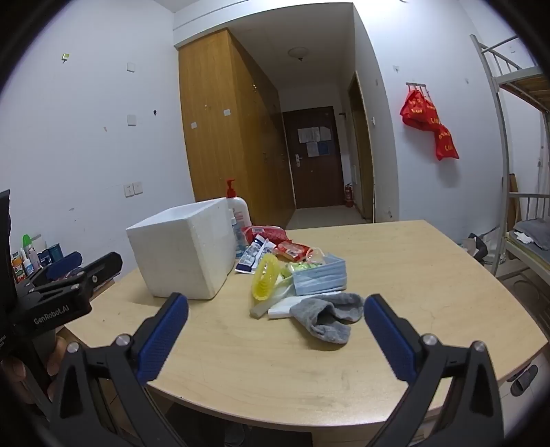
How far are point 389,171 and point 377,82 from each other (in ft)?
2.69

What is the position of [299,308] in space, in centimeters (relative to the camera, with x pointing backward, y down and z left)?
(-27.8, 10.3, -3.3)

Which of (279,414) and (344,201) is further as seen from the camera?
(344,201)

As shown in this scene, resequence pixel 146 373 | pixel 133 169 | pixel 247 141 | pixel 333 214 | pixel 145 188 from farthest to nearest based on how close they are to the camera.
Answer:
pixel 333 214 > pixel 247 141 > pixel 145 188 > pixel 133 169 > pixel 146 373

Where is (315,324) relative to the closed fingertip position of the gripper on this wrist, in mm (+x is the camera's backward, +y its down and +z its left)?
(-114, 77, -49)

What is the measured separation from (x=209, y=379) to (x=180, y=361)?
0.189ft

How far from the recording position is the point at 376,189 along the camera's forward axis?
212.6 centimetres

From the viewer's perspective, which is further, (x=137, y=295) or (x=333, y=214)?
(x=333, y=214)

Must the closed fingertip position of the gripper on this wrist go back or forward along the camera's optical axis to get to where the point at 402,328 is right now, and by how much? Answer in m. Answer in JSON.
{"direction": "back", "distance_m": 0.059}

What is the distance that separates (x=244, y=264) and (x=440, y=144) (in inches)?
67.90

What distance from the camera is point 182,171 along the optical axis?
5.825 ft

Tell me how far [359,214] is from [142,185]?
319.1 centimetres

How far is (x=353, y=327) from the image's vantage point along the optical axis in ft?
0.83

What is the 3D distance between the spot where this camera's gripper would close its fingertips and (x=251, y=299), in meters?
0.25

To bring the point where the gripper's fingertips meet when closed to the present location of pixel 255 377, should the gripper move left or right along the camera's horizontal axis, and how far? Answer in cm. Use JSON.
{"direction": "left", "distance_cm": 2.4}

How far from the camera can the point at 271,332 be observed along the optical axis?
27.2cm

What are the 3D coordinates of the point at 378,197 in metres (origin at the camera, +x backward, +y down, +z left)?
(-2.093, -0.404, -1.135)

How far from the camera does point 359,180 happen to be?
10.213 feet

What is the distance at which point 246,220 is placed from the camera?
0.60 m

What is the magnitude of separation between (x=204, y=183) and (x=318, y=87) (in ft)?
10.71

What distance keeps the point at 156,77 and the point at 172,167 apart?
90.9 centimetres

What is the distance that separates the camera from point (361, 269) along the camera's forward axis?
0.39 m

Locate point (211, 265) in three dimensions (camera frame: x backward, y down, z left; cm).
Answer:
(-37.6, 5.8, 11.9)

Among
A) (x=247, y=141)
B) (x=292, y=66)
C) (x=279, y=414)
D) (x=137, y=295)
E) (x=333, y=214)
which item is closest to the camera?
(x=279, y=414)

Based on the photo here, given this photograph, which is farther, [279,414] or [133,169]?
[133,169]

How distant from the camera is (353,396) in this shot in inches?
6.05

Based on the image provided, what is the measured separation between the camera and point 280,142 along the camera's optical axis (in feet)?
11.08
